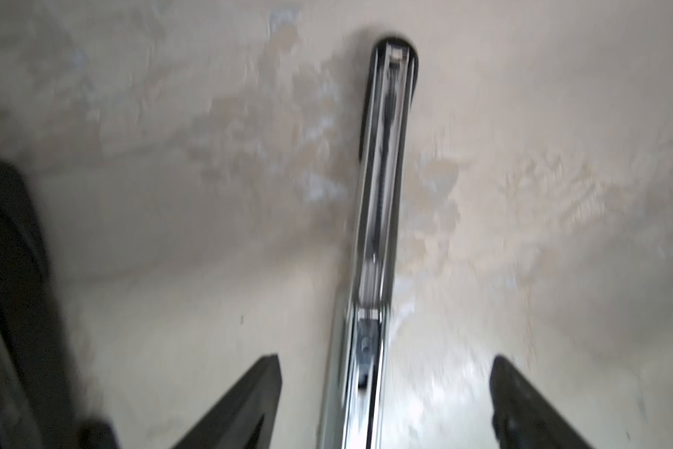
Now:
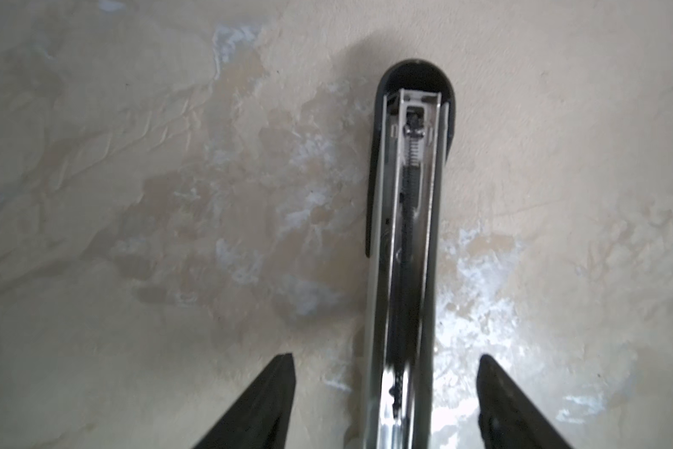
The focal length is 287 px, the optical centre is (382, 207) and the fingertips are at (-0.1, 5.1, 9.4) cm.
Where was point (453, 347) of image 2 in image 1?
[415, 233]
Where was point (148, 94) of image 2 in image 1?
[221, 45]
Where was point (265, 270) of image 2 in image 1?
[289, 166]
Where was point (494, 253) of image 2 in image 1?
[444, 171]
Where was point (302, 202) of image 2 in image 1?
[317, 124]
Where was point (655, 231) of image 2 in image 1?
[549, 169]
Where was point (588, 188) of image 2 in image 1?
[506, 135]
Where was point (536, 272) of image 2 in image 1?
[472, 187]
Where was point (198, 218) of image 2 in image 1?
[247, 127]
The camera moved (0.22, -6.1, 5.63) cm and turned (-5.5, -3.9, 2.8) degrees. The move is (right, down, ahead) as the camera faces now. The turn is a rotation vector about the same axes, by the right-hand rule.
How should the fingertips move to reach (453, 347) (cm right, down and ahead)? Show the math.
Same point in image 1: (415, 233)
Lens distortion: small
Without the rotation = (415, 233) rotated by (5.5, 3.9, -2.8) degrees = (435, 203)
Disparity in y = 203 - 347 = -144 px
Pixels from centre = 203 - 207 = -4 px
Depth = (focal length * move down - pixels from centre * move ahead) / disparity = (287 * (-6.1) - (-4) * 5.63) / (-144) = (-1750.7 - (-22.52)) / (-144) = -1728.18 / (-144) = 12.0 cm
Right of the camera ≈ 3.0 cm
Down from the camera ≈ 5.5 cm
Offset = (right, down, depth) - fingertips = (3.0, 5.5, 12.0) - (-0.1, 5.1, 9.4) = (3.1, 0.4, 2.6) cm
Between the fingers? no
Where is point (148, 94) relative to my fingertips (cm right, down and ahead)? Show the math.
Same point in image 1: (221, 45)
Lens distortion: small
Without the rotation = (221, 45) rotated by (5.5, 3.9, -2.8) degrees = (229, 21)
Disparity in x = 229 - 148 = 81 px
Pixels from centre = 229 - 382 = -153 px
Depth = (focal length * move right - pixels from centre * move ahead) / disparity = (287 * 0.22 - (-153) * 5.63) / 81 = (63.14 - (-861.39)) / 81 = 924.53 / 81 = 11.4 cm
Right of the camera ≈ -9.3 cm
Down from the camera ≈ -4.2 cm
Offset = (right, down, depth) - fingertips = (-9.3, -4.2, 11.4) - (-0.1, 5.1, 9.4) = (-9.2, -9.3, 2.0) cm
Between the fingers? no
